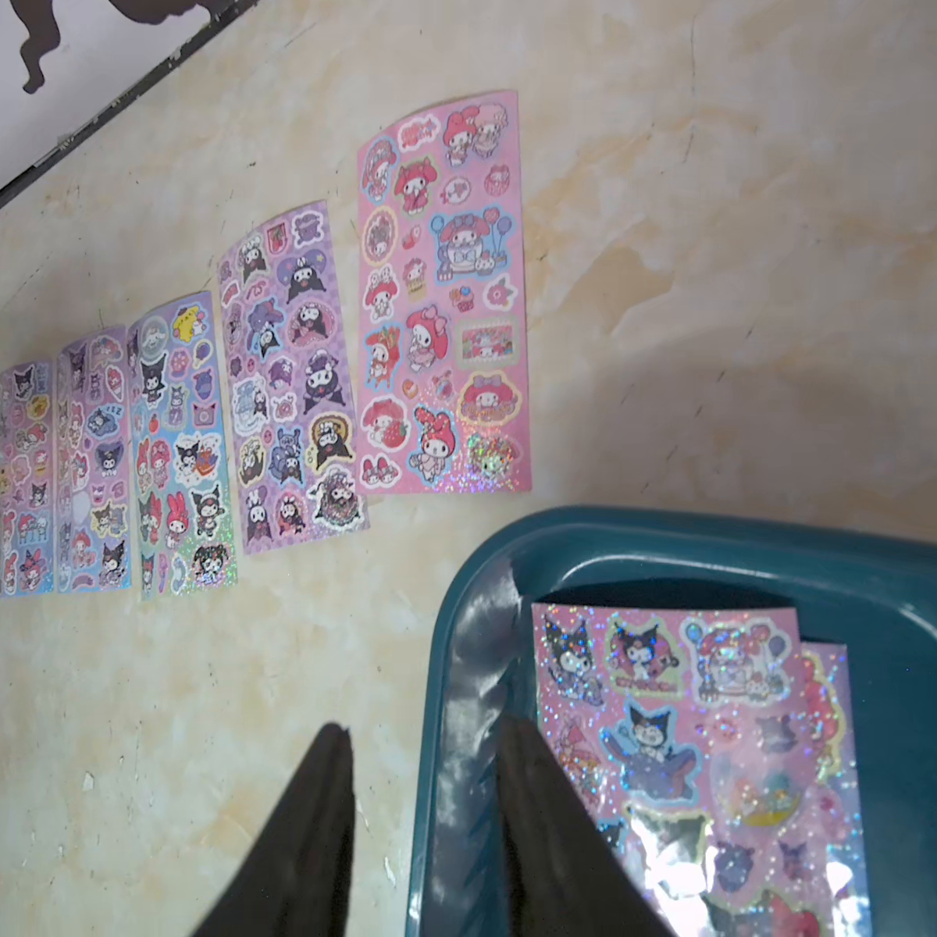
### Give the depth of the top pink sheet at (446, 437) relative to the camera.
23.8 cm

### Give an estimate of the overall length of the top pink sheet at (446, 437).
17.2 cm

